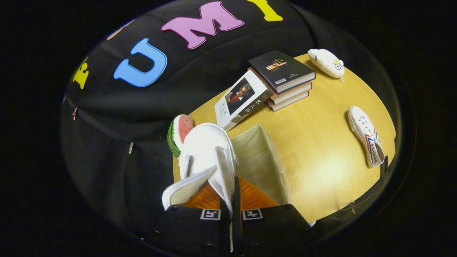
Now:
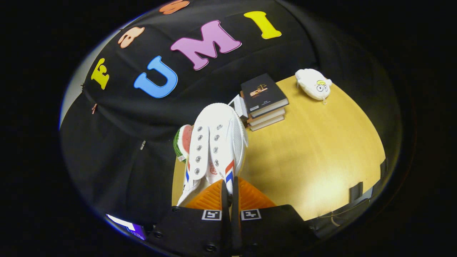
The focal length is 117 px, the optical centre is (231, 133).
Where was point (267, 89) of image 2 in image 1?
[287, 63]
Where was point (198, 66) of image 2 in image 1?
[193, 44]
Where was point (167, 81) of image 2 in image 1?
[154, 64]
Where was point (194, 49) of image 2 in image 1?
[190, 27]
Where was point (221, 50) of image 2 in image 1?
[221, 28]
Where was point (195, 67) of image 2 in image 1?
[190, 46]
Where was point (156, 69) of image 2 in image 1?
[141, 53]
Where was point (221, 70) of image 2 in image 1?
[221, 48]
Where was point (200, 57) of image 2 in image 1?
[197, 35]
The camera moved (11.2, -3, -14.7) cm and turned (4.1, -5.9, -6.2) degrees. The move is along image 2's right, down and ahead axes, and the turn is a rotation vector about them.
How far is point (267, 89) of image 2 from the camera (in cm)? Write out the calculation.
Same point in image 1: (287, 63)
Lens distortion: too large to triangulate
Estimated depth ≈ 48.0 cm
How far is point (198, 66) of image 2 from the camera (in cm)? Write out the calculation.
Same point in image 1: (193, 44)
Lens distortion: too large to triangulate
Estimated depth ≈ 60.6 cm
